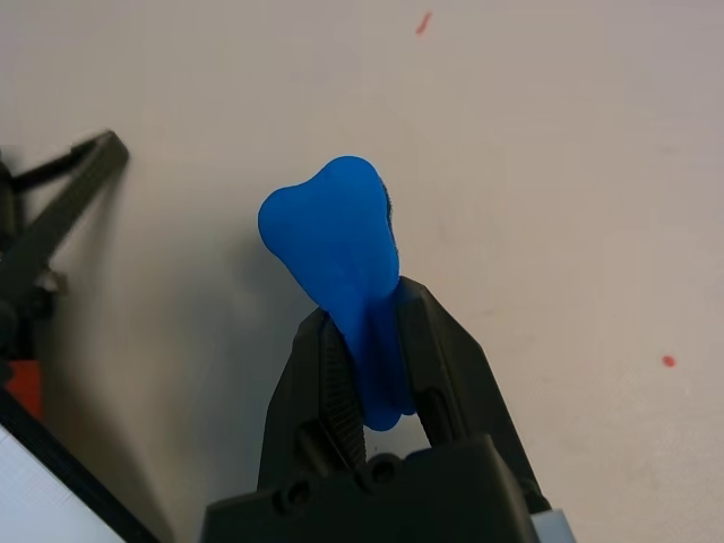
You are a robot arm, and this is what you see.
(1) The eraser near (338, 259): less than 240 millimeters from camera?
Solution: yes
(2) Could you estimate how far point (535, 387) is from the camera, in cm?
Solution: 16.3 centimeters
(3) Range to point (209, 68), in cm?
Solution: 18.7 centimeters
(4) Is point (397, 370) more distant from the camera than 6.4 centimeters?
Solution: yes
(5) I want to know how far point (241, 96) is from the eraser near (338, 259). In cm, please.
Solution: 10.7 centimeters
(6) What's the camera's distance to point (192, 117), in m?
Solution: 0.183 meters
